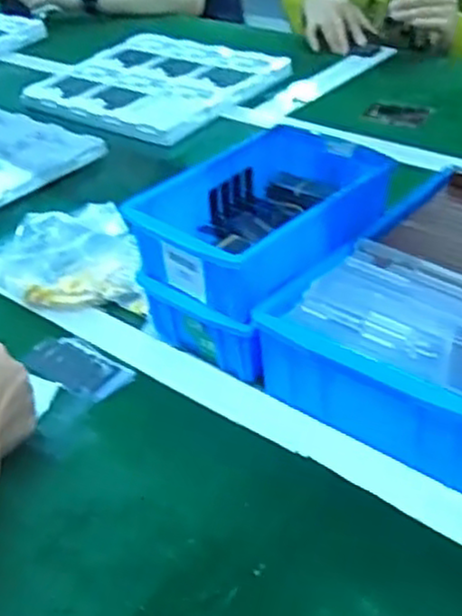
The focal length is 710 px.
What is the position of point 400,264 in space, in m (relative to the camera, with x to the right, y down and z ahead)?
(0.130, -0.031, 0.565)

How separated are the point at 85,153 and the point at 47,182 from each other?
0.09 metres

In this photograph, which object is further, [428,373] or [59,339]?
[59,339]

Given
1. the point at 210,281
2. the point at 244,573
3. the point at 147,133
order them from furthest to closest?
the point at 147,133
the point at 210,281
the point at 244,573

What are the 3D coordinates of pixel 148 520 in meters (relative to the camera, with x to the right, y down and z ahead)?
(-0.058, 0.148, 0.478)

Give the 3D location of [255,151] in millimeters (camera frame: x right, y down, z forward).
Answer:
(22, -139, 689)

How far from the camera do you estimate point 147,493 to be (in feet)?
1.64

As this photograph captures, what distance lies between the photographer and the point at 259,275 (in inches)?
21.28

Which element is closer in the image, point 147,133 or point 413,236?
point 413,236

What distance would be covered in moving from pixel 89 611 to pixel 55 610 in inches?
0.86

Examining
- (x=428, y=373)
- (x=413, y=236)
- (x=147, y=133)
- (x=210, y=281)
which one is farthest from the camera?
(x=147, y=133)

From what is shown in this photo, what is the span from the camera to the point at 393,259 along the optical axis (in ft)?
1.87

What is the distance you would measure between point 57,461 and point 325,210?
284 millimetres

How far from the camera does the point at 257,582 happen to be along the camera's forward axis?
1.396 ft

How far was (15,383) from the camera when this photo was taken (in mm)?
484

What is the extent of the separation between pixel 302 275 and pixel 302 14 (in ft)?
2.97

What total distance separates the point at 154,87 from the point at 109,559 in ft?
2.88

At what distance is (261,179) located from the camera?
69.1 centimetres

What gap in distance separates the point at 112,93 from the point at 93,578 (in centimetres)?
89.0

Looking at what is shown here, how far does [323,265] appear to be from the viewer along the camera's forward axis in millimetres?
576

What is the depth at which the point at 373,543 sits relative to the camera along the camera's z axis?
44.5cm

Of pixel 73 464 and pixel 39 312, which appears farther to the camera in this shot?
pixel 39 312

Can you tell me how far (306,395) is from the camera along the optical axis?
0.54 metres
